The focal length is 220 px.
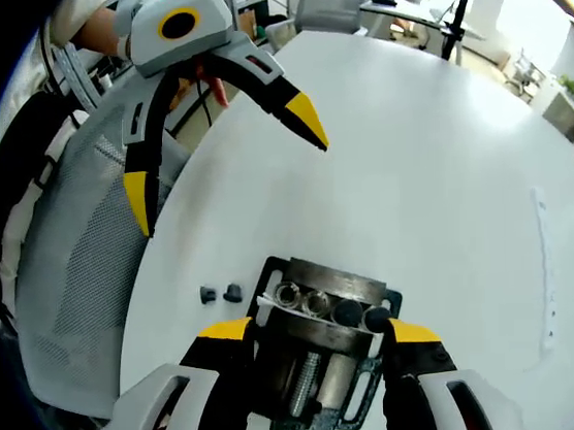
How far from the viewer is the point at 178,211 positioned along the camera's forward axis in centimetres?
25.9

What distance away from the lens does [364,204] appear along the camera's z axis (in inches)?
9.20

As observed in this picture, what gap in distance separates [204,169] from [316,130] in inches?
7.15

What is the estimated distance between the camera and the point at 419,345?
0.064 meters

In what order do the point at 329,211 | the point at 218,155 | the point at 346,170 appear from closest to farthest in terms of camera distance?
the point at 329,211 → the point at 346,170 → the point at 218,155

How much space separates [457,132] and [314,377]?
0.408 meters

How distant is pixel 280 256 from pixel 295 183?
8.9cm

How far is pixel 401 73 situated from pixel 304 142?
0.316 m

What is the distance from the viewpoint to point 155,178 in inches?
5.85

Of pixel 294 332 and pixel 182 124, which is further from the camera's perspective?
pixel 182 124

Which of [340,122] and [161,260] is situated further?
[340,122]

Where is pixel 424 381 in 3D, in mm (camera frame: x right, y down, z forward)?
(41, 53, 43)

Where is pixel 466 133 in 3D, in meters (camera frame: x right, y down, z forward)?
(0.309, -0.148, 0.270)

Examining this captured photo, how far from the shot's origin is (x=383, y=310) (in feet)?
0.417

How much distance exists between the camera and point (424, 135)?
0.892 feet

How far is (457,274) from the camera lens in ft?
0.602

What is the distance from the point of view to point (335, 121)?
29.7 centimetres

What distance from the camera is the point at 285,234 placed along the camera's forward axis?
23.0 centimetres

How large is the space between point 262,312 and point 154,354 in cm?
15.3

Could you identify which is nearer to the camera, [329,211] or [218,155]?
[329,211]

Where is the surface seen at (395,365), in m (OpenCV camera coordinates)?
(0.038, 0.055, 0.059)

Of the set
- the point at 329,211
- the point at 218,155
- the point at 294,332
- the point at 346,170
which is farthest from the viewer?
the point at 218,155

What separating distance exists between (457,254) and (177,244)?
33.1 cm
